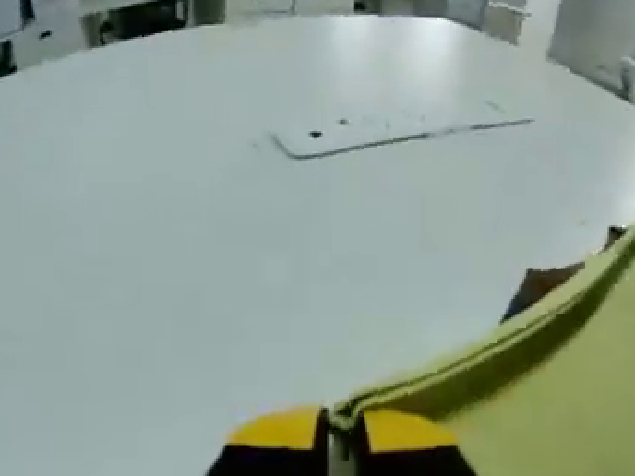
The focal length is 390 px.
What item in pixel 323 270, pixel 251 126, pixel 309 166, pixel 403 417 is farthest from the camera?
pixel 251 126

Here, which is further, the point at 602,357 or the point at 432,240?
the point at 432,240

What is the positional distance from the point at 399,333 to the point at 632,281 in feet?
0.52

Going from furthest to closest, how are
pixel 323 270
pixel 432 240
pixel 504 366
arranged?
pixel 432 240 → pixel 323 270 → pixel 504 366

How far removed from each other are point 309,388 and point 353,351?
1.04 inches

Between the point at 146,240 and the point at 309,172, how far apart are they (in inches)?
4.74

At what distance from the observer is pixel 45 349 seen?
14.8cm

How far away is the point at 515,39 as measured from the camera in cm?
328.4

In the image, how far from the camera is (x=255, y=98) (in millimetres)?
378

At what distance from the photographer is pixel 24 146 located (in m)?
0.31

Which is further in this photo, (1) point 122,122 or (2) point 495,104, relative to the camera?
(2) point 495,104

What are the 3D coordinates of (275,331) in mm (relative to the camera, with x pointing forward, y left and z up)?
(169, 19, -41)

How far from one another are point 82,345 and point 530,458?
19.5 cm

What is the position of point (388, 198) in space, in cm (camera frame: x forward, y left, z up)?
(25.1, -4.6, 2.6)

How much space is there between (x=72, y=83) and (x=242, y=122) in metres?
0.34

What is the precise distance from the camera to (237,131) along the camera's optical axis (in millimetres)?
316

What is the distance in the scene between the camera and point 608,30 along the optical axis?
10.762ft

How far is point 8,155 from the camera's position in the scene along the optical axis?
294 mm

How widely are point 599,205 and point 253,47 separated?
20.42 inches

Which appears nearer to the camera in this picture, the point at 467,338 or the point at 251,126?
the point at 467,338

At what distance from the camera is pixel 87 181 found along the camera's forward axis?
25.6 cm

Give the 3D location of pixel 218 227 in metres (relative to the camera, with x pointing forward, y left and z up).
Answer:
(0.221, 0.057, 0.006)

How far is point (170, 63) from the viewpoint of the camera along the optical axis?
0.49 metres
